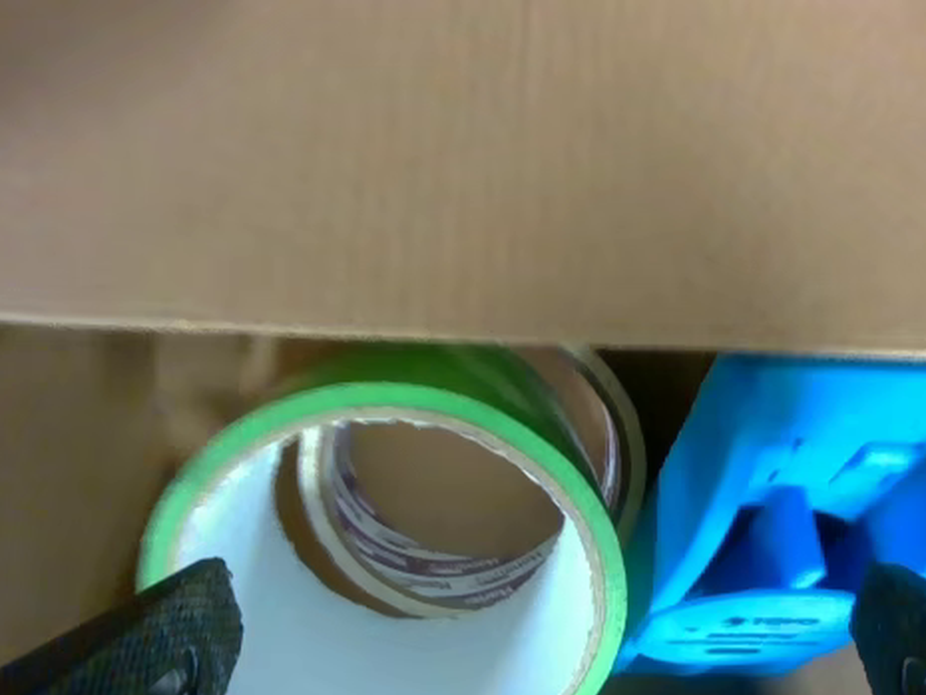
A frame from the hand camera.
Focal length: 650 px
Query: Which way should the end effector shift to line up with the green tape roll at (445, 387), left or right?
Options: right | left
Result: left
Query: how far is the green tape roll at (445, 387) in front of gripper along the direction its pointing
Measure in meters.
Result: 0.026 m
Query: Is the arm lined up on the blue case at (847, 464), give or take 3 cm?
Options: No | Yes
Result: No
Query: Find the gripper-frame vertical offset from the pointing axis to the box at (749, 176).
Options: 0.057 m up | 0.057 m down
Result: 0.057 m up
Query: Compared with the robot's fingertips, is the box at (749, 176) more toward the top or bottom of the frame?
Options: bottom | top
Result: top
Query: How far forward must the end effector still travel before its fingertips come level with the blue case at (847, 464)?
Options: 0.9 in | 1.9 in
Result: 0.9 in
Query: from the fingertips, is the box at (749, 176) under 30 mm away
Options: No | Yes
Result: No
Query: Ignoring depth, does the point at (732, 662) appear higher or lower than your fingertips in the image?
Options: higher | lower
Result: lower
